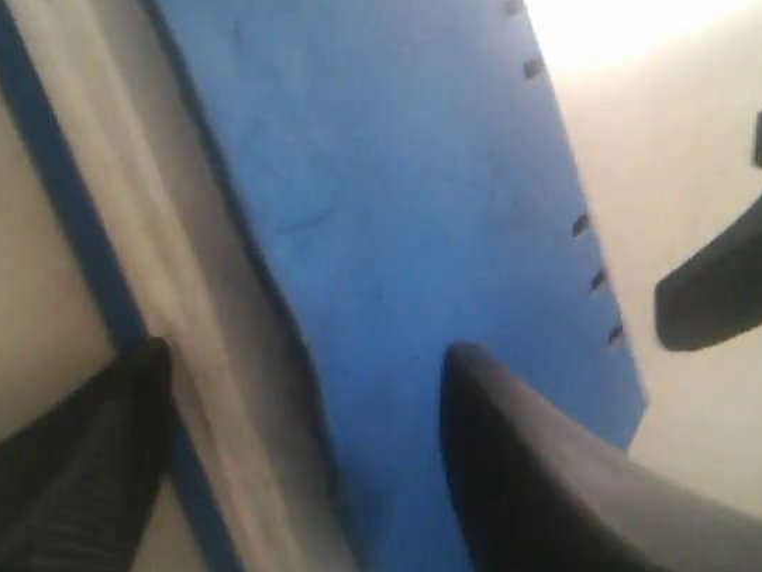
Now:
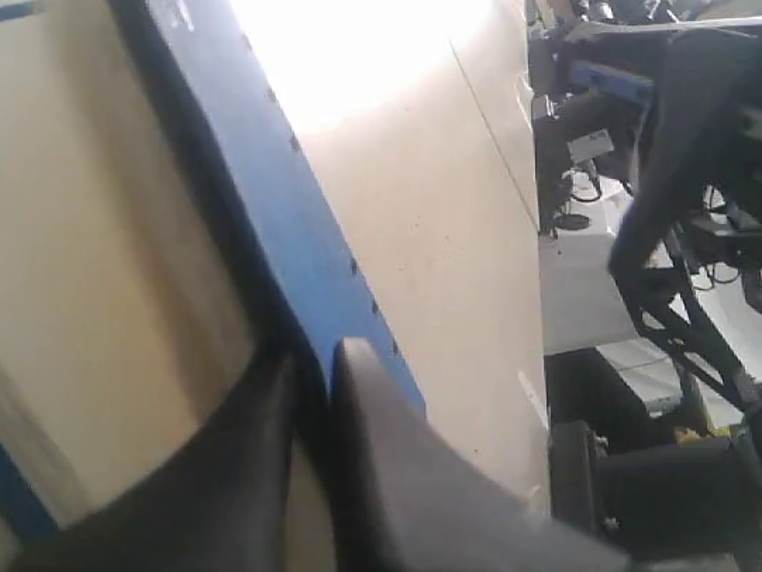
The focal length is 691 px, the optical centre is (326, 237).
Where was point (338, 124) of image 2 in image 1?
[646, 60]
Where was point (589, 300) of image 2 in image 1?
out of view
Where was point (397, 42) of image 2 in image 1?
out of view
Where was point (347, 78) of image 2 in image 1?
[662, 10]
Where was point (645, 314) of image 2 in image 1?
out of view
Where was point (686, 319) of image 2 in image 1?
out of view
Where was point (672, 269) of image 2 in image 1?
out of view
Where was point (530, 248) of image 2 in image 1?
out of view
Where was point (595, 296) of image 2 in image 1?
out of view
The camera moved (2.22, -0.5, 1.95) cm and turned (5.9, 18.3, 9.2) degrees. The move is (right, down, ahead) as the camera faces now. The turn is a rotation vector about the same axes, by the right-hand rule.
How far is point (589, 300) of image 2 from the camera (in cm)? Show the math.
Same point in image 1: out of view, so can't triangulate
Estimated depth ≈ 131.9 cm
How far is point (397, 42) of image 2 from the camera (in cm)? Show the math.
Same point in image 1: out of view, so can't triangulate
Estimated depth ≈ 53.2 cm
